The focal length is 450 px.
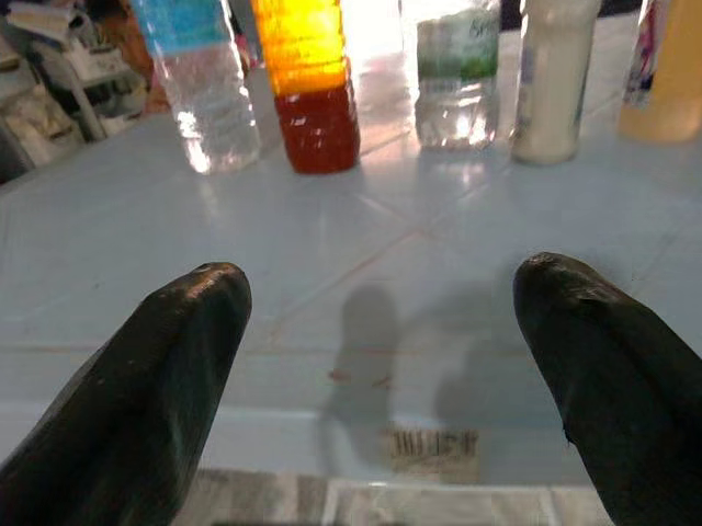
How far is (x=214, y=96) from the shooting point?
345mm

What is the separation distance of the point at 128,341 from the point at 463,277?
15.9 centimetres

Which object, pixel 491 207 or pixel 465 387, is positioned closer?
pixel 465 387

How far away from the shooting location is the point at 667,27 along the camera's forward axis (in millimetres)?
276

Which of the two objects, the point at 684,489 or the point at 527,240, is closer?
the point at 684,489

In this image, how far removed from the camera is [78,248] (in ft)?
0.903

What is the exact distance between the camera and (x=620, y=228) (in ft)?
0.718

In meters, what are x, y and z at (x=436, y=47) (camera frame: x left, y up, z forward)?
(-0.054, 0.146, 0.301)

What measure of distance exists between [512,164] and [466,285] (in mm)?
138

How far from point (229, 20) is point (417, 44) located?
145mm

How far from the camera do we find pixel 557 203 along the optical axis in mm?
248

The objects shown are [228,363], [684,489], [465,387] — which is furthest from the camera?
[465,387]

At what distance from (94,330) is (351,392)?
0.127m

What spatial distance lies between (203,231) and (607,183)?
24.3cm

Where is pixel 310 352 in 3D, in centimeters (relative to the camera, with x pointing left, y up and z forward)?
(1.8, -3.5, 17.5)

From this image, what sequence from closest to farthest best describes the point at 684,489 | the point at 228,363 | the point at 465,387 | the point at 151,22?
the point at 684,489 < the point at 228,363 < the point at 465,387 < the point at 151,22

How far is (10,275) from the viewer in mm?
255

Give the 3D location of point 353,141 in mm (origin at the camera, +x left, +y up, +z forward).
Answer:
(1, 91, 335)

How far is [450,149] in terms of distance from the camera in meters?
0.334

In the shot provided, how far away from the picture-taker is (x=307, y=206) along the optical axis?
28.9cm

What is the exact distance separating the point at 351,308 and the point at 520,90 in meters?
0.195

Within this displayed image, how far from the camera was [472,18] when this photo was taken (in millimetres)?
288

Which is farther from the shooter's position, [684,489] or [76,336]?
[76,336]
